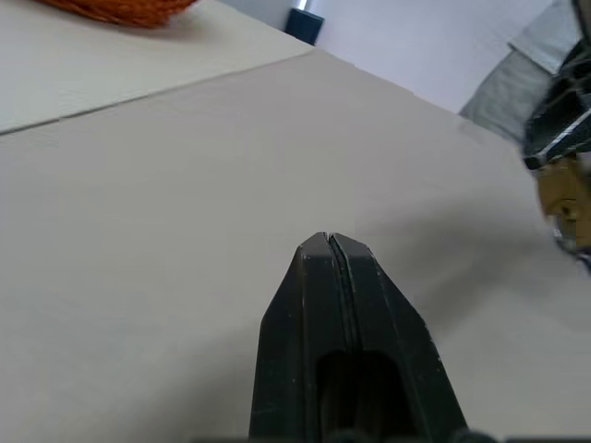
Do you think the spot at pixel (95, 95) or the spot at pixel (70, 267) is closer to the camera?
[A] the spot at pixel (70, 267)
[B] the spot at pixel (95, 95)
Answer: [A] the spot at pixel (70, 267)
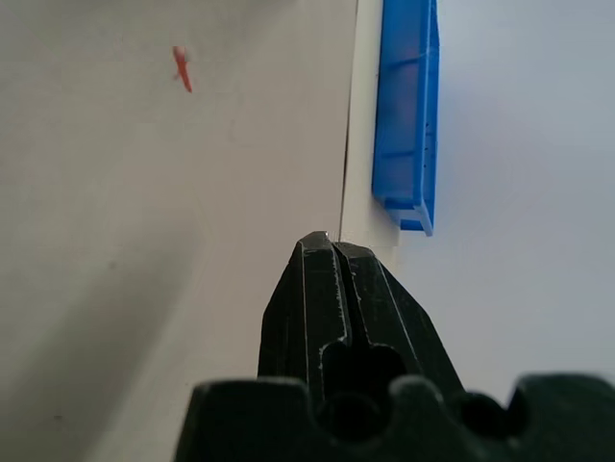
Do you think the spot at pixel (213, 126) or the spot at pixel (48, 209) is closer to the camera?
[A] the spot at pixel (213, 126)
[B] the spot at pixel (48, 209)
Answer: [B] the spot at pixel (48, 209)
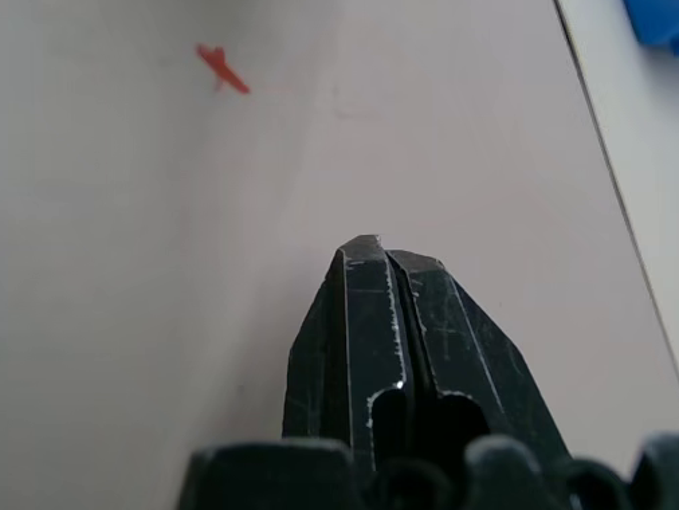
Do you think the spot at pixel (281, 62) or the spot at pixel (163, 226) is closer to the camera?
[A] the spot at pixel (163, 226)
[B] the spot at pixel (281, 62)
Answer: [A] the spot at pixel (163, 226)
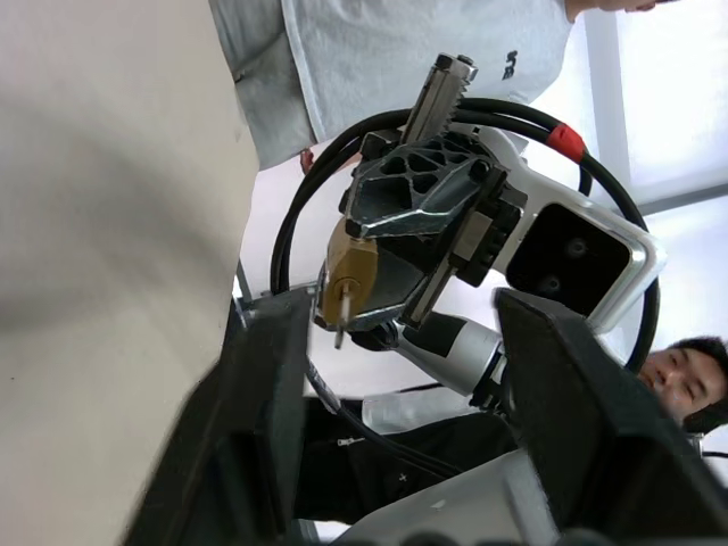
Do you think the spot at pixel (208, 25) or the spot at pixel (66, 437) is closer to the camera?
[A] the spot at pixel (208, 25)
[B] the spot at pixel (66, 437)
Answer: [B] the spot at pixel (66, 437)
